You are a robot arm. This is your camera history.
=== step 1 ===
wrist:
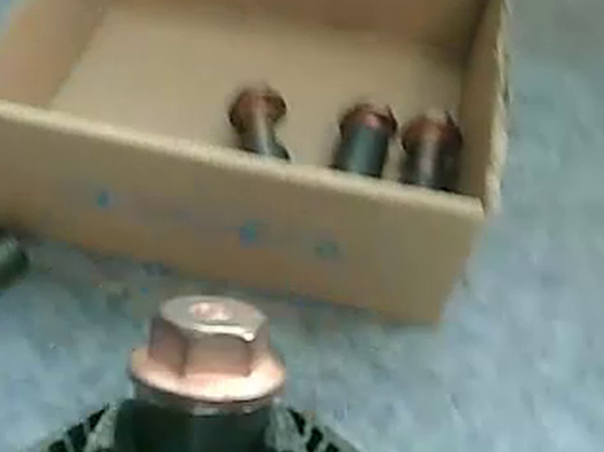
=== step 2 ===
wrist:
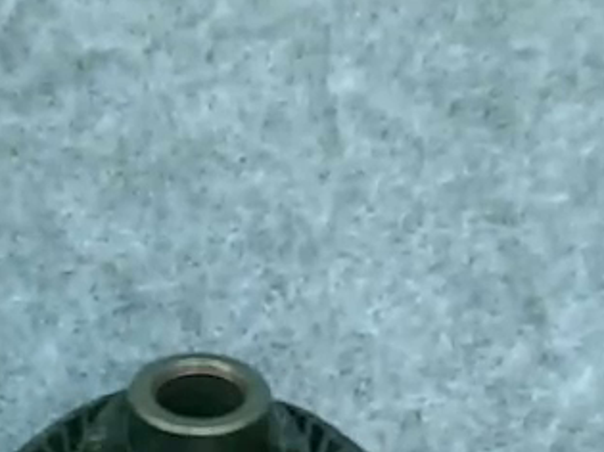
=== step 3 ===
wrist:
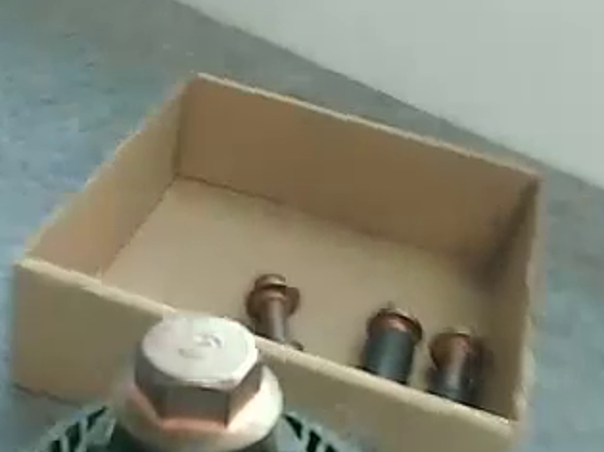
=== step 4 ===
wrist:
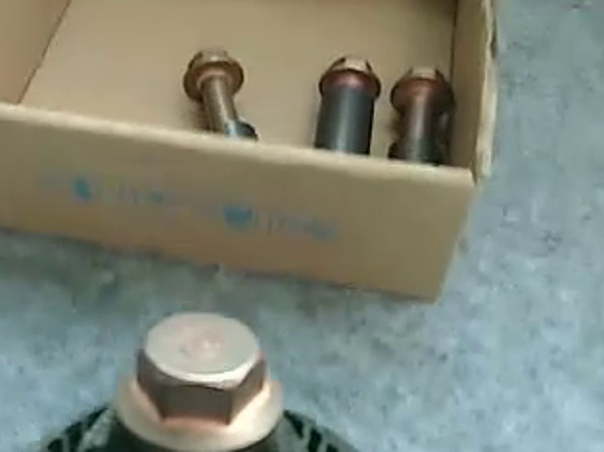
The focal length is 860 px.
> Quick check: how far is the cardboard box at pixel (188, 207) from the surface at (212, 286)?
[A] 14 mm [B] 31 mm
[B] 31 mm
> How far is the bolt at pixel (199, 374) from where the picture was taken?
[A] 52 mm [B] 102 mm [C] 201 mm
[B] 102 mm
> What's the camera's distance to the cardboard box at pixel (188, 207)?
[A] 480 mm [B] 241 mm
[B] 241 mm
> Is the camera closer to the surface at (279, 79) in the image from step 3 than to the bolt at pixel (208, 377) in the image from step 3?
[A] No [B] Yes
[A] No
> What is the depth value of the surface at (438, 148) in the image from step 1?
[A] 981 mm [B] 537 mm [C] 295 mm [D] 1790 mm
[C] 295 mm
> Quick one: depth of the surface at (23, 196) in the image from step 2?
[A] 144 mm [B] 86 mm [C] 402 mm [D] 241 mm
[A] 144 mm
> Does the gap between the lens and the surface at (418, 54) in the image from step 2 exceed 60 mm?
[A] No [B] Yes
[B] Yes
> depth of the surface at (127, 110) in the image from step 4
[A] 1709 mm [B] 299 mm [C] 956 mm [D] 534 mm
[B] 299 mm
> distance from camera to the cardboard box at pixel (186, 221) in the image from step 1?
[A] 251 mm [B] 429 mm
[A] 251 mm
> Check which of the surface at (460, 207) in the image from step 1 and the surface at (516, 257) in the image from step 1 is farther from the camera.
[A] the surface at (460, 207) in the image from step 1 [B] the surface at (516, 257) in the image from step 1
[B] the surface at (516, 257) in the image from step 1
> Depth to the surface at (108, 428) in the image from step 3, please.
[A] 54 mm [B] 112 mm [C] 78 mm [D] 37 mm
[B] 112 mm
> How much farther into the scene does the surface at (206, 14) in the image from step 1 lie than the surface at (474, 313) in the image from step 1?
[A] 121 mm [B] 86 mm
[B] 86 mm
